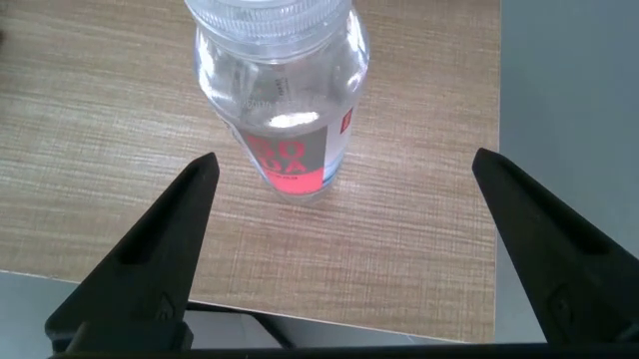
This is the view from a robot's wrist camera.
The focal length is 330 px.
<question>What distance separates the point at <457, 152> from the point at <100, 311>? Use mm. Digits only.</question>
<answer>243</answer>
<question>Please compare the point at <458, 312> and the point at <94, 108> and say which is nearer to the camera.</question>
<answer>point at <458, 312></answer>
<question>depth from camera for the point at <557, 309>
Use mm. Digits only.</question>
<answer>79</answer>
